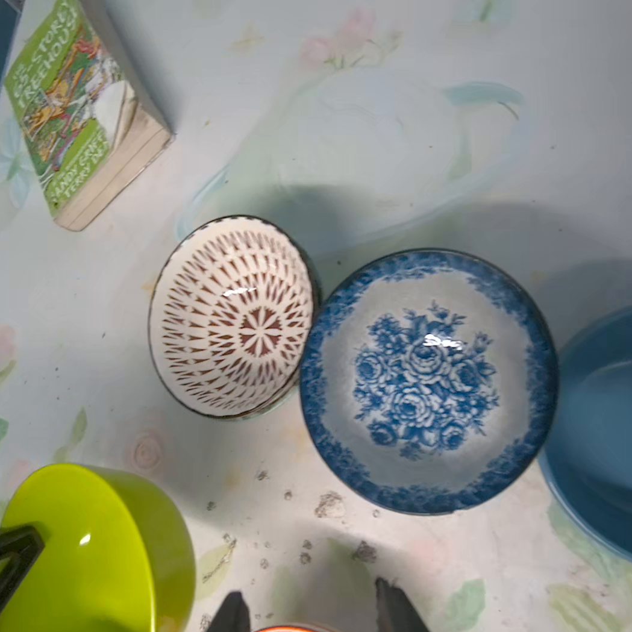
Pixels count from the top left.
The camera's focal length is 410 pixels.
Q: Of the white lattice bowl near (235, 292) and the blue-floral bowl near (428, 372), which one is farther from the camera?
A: the white lattice bowl
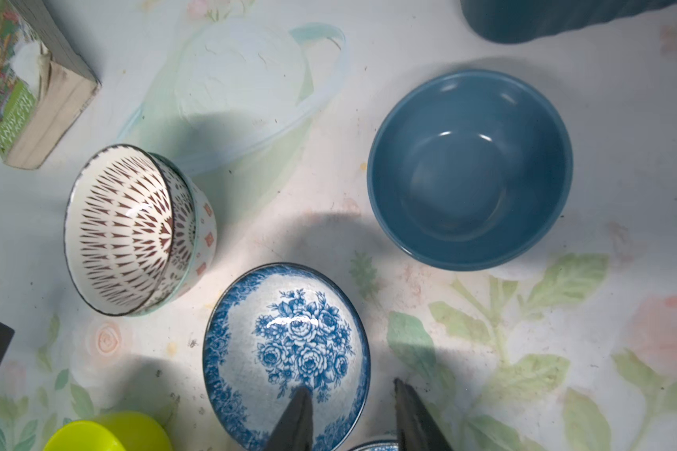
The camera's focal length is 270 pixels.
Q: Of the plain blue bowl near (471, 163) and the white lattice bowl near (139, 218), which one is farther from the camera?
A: the white lattice bowl
